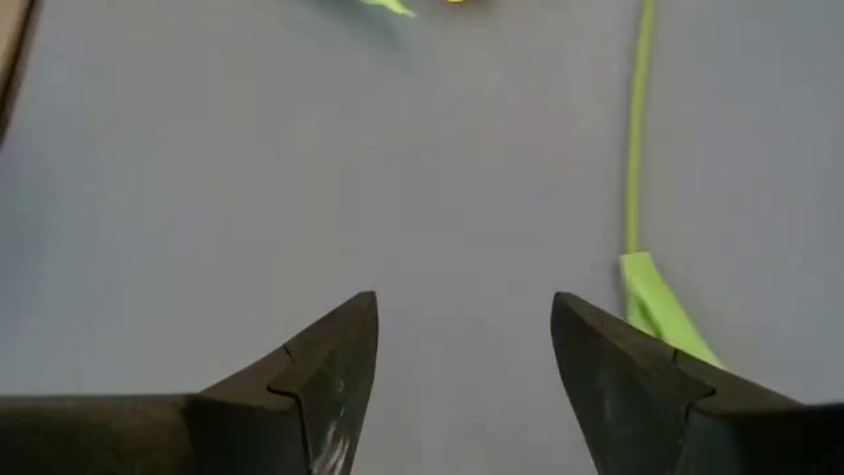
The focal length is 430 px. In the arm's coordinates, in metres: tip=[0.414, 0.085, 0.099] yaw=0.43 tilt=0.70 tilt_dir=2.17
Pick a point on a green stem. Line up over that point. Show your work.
Green stem: at (637, 132)
Where the gripper would land: (479, 344)
Offset right in the image ≈ 0.084 m
Offset up in the image ≈ 0.103 m
Image right, in the arm's axes = (cos(yaw), sin(yaw)) = (cos(0.43), sin(0.43)) = (0.909, 0.417)
Image up, in the arm's axes = (-sin(yaw), cos(yaw)) = (-0.417, 0.909)
Move = offset right × image right + offset up × image up = 0.084 × (0.909, 0.417) + 0.103 × (-0.417, 0.909) = (0.033, 0.129) m
New position = tip + move = (0.414, 0.085) + (0.033, 0.129) = (0.447, 0.214) m
Distance to move = √(0.033² + 0.129²) = 0.133 m
Lined up already (within 0.02 m)? 0.133 ≥ 0.02, so no
